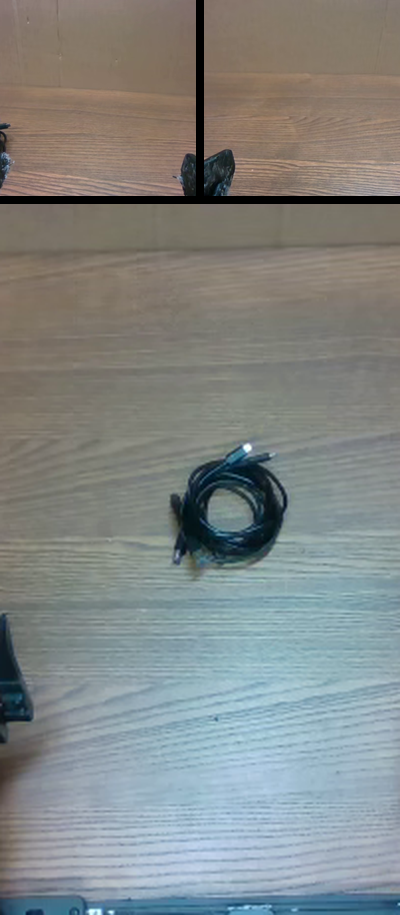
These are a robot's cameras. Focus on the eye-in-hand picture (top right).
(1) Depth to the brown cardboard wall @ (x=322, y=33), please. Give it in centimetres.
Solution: 55.9
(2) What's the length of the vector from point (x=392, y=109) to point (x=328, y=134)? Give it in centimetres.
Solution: 18.2
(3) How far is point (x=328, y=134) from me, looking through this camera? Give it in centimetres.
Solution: 35.5
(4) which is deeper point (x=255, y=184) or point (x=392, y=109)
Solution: point (x=392, y=109)
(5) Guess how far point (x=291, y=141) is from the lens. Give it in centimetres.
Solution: 34.5
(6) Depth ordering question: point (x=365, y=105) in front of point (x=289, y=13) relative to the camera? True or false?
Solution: True
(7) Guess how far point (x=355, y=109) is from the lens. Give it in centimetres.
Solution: 42.6
